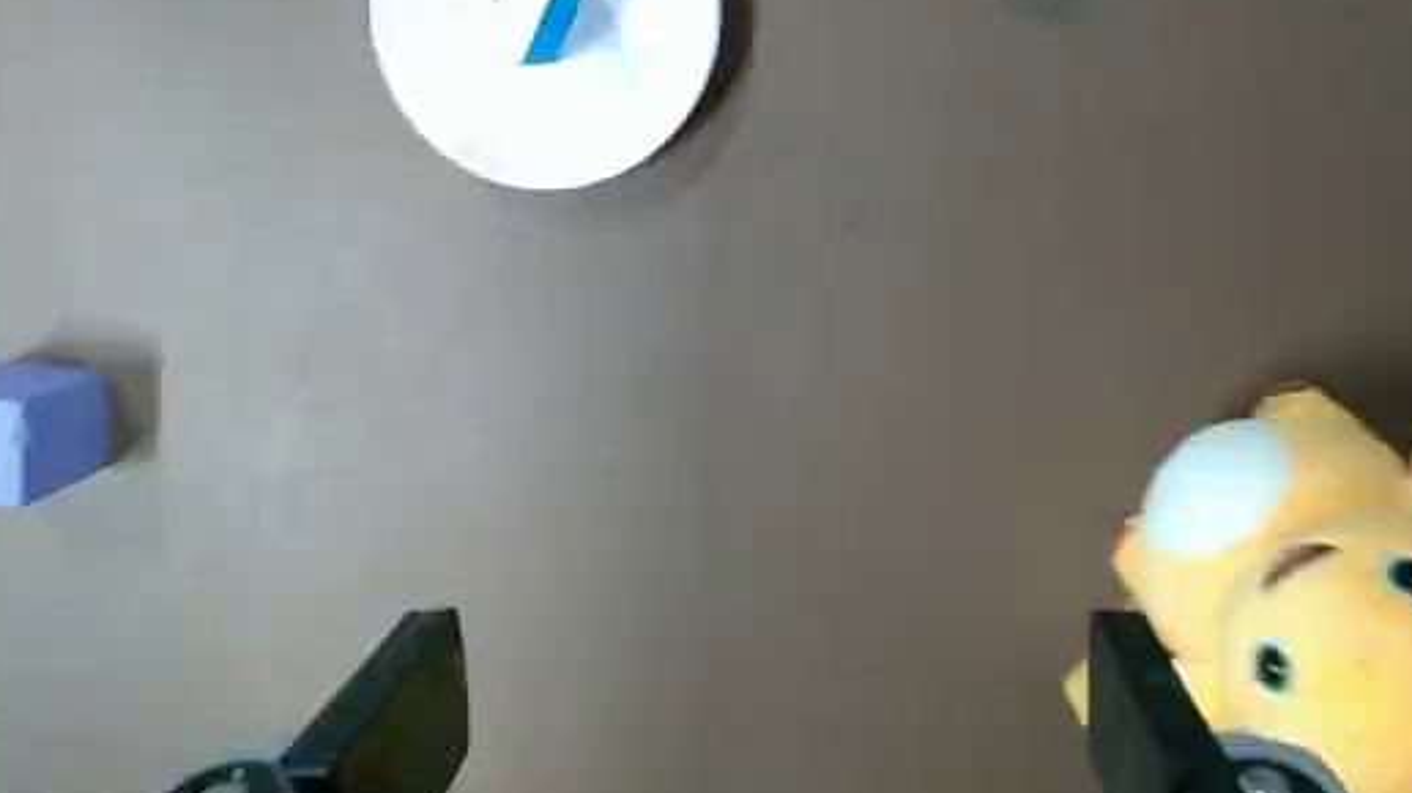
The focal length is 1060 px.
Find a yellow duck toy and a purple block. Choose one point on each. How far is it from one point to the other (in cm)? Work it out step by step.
Yellow duck toy: at (1350, 616), depth ≈ 37.5 cm
Purple block: at (25, 427), depth ≈ 56.4 cm
Gap in the image plane ≈ 62.0 cm
Depth gap = 56.4 - 37.5 = 18.9 cm
Total distance = sqrt(gap in the image plane^2 + depth gap^2) = sqrt(62.0^2 + 18.9^2) = 64.8 cm
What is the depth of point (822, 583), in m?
0.606
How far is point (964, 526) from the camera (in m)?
0.595
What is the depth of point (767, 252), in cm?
58.0
